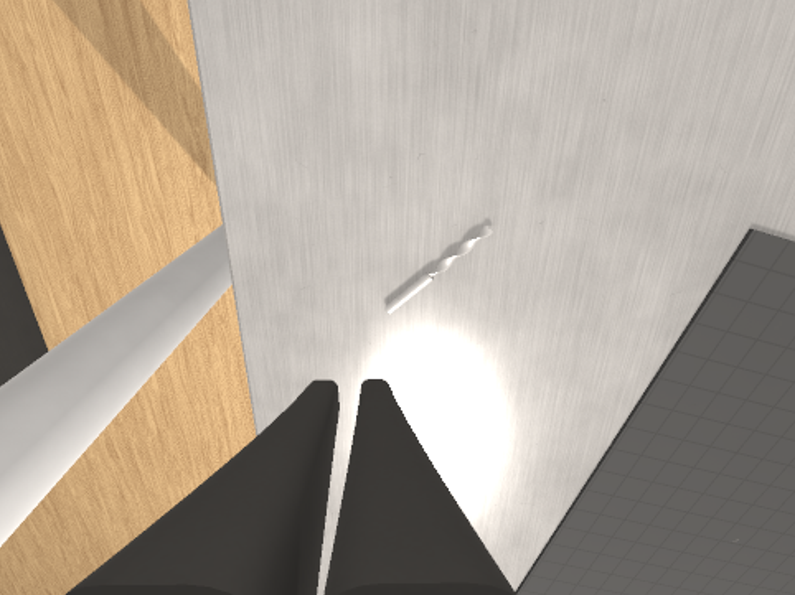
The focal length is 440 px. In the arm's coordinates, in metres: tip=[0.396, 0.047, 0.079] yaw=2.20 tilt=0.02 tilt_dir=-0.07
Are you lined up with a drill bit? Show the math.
Drill bit: at (439, 269)
Where the gripper would land: (377, 229)
Gap right in the image: about 0.031 m
Gap up in the image: about -0.020 m
Image right, in the arm's axes = (cos(yaw), sin(yaw)) = (cos(2.20), sin(2.20)) = (-0.589, 0.808)
Image up, in the arm's axes = (-sin(yaw), cos(yaw)) = (-0.808, -0.589)
Move = gap right * image right + gap up * image up = 0.031 * (-0.589, 0.808) + (-0.020) * (-0.808, -0.589) = (-0.002, 0.037) m
Goal = tip + move = (0.396, 0.047) + (-0.002, 0.037) = (0.394, 0.084) m
Length of the move = sqrt((-0.002)^2 + 0.037^2) = 0.037 m
Lined up (within 0.02 m)? 0.037 >= 0.02, so no
